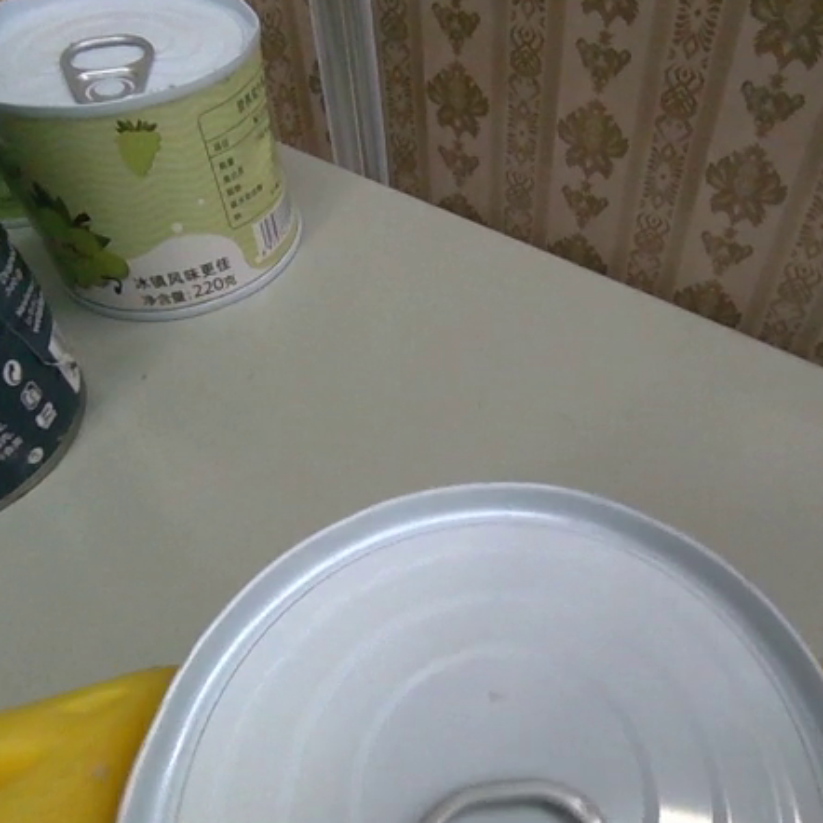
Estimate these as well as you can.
Question: How far must the arm move sideways so the gripper is aligned with the pull-tab can seen at (490, 691), in cm? Answer in a sentence.
Answer: The left/right displacement of the pull-tab can seen at (490, 691) relative to the tool tip is 0.2 cm to the left.

